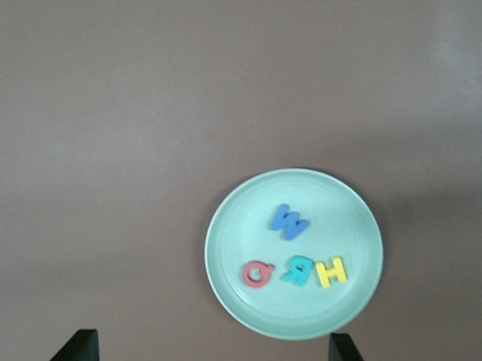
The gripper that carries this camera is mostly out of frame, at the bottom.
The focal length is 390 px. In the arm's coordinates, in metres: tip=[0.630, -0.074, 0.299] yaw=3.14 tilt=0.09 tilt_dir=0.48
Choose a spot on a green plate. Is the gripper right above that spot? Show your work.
Green plate: at (236, 227)
Where the gripper would land: (250, 224)
Error right in the image ≈ -0.017 m
Error up in the image ≈ -0.003 m
Image right, in the arm's axes = (cos(yaw), sin(yaw)) = (cos(3.14), sin(3.14)) = (-1.000, 0.002)
Image up, in the arm's axes = (-sin(yaw), cos(yaw)) = (-0.002, -1.000)
Move = error right · image right + error up · image up = -0.017 · (-1.000, 0.002) + (-0.003) · (-0.002, -1.000) = (0.017, 0.003) m
New position = tip + move = (0.630, -0.074) + (0.017, 0.003) = (0.647, -0.071) m
Length of the move = √(0.017² + 0.003²) = 0.017 m
Lined up (within 0.02 m)? 0.017 < 0.02, so yes
